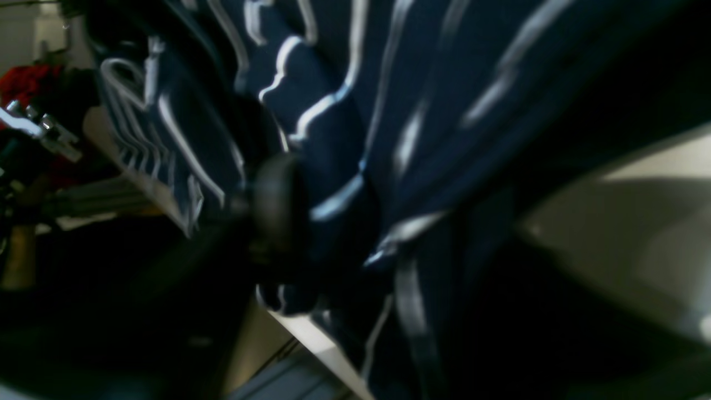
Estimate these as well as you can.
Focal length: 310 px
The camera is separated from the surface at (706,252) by 57 mm.
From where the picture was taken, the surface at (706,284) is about 58 mm away.
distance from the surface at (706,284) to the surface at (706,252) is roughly 7 mm
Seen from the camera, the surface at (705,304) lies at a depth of 59 mm.
